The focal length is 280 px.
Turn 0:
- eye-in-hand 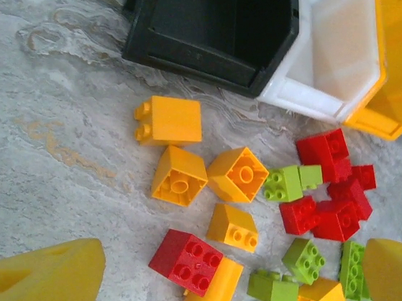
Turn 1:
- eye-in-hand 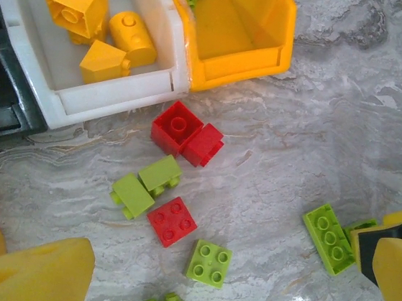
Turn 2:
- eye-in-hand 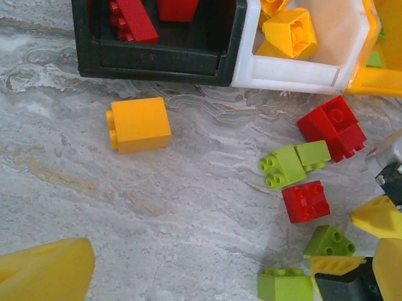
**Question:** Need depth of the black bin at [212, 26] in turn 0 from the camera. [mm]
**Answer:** 272

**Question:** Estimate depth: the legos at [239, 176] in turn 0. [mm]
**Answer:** 218

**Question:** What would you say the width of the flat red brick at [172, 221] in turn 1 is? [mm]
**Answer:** 31

